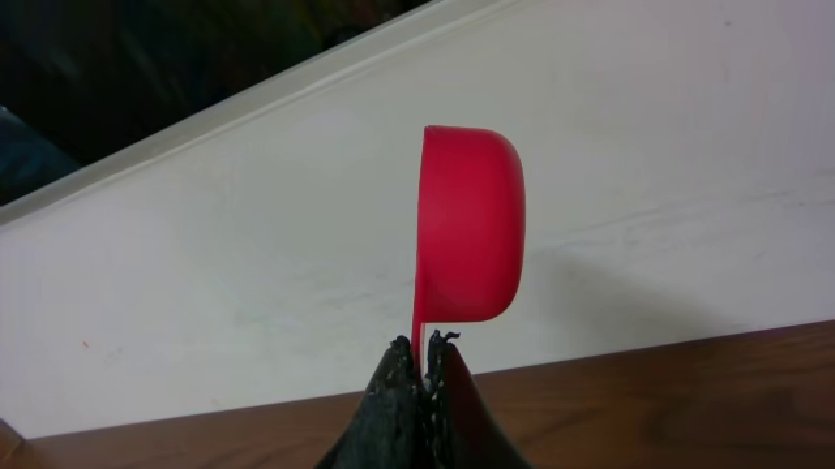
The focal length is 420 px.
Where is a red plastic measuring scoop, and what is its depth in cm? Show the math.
Location: (471, 203)
Edges: (417, 247), (521, 252)
Span in pixels = √((521 − 417)² + (252 − 247)²) = 104 px
Actual span ≈ 2.4 cm
Distance = focal length × actual span / span in pixels = 420 × 2.4 / 104 = 9.7 cm
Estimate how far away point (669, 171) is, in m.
0.347
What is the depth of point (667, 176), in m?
0.350
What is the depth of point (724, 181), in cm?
34.3
